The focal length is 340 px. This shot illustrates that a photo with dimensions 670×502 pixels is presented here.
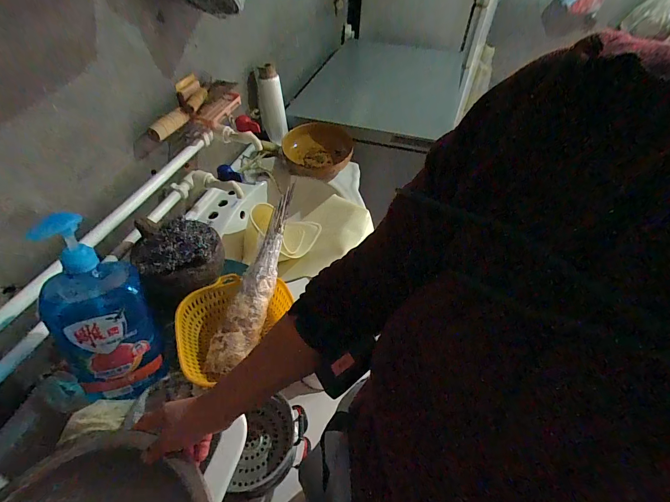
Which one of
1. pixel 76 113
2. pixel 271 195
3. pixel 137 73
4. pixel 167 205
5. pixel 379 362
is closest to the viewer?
pixel 379 362

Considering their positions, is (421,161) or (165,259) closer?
(165,259)

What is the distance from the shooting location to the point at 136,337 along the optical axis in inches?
18.15

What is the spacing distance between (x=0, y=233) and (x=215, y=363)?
13.78 inches

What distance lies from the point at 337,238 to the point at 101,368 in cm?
52.5

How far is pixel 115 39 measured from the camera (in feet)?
1.868

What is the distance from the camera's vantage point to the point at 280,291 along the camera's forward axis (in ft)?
2.088

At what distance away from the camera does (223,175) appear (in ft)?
2.485

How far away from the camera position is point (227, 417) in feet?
1.325

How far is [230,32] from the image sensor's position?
0.793 m

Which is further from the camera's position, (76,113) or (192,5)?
(192,5)

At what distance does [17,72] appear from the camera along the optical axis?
1.529 ft

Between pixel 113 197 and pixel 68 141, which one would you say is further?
pixel 113 197

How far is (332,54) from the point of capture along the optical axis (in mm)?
1425

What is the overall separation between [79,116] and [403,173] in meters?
0.783

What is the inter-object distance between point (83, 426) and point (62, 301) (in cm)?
18.6

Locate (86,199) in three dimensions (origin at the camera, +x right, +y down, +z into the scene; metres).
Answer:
(-0.439, -0.091, 0.604)

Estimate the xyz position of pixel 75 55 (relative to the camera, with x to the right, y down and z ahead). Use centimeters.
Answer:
(-39.6, -29.8, 52.1)

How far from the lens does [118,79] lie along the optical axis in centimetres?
61.6

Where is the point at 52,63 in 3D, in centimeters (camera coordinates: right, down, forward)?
(-41.5, -27.5, 50.2)

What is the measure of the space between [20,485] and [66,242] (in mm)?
315

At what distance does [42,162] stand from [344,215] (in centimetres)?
58.8

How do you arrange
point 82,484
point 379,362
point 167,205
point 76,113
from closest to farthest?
1. point 379,362
2. point 82,484
3. point 76,113
4. point 167,205
